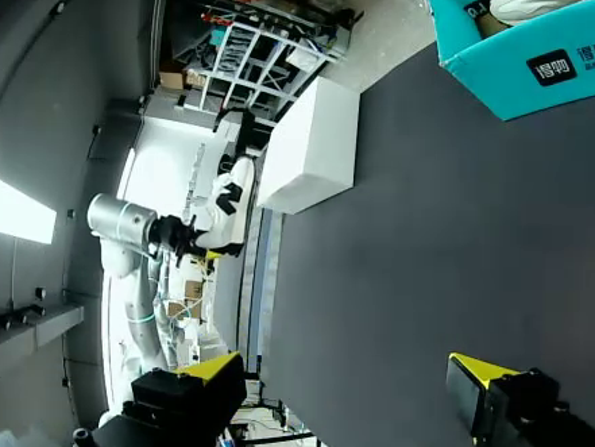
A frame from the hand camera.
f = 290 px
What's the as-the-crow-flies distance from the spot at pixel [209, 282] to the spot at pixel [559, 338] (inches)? 173.5 in or so.
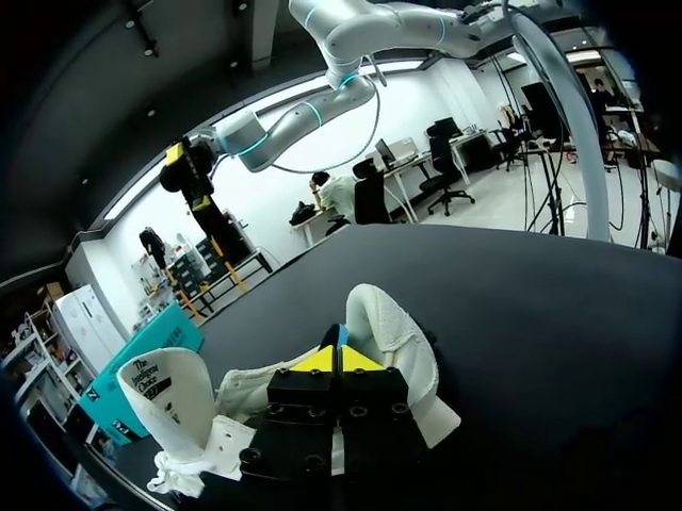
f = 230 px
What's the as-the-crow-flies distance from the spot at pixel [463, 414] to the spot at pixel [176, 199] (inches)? 137.6 in or so.
